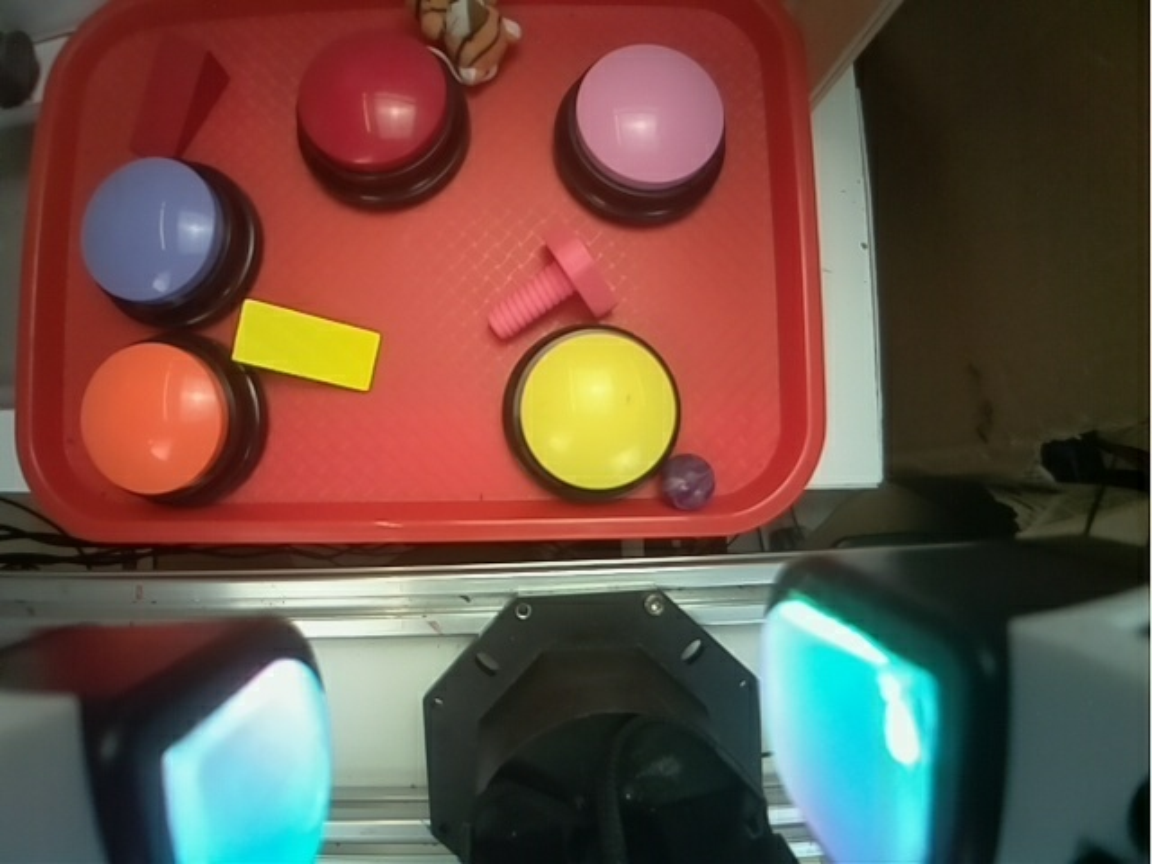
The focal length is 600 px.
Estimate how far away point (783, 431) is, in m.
0.297
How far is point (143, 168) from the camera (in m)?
0.258
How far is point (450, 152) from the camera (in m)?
0.284
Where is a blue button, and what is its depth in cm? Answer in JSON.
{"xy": [159, 231], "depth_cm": 26.0}
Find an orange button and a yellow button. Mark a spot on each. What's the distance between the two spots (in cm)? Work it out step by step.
Orange button: at (159, 414), depth ~ 25.8 cm
Yellow button: at (594, 407), depth ~ 26.5 cm
Gap across the image ~ 19.5 cm
Depth gap = 26.5 - 25.8 = 0.7 cm
Straight-line distance = sqrt(gap across the image**2 + depth gap**2) = sqrt(19.5**2 + 0.7**2) = 19.5 cm
